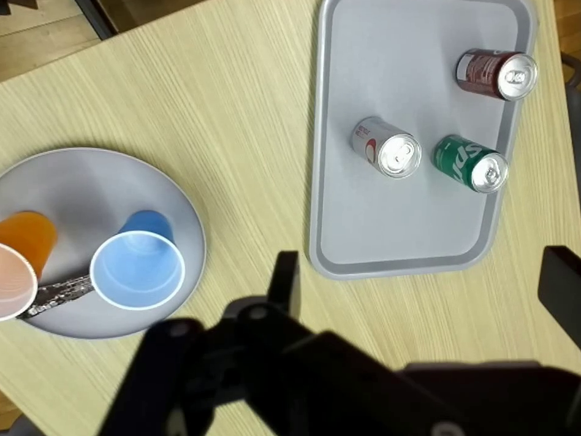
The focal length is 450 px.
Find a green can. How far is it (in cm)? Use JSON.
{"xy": [469, 162], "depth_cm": 56.6}
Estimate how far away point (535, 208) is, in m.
0.741
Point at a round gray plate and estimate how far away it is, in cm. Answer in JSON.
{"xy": [77, 177], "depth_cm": 53.5}
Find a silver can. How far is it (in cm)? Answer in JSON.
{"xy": [386, 148], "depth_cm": 51.4}
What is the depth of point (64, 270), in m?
0.570
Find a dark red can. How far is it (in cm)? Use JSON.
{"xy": [497, 74], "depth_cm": 52.4}
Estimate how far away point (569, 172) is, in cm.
73.2
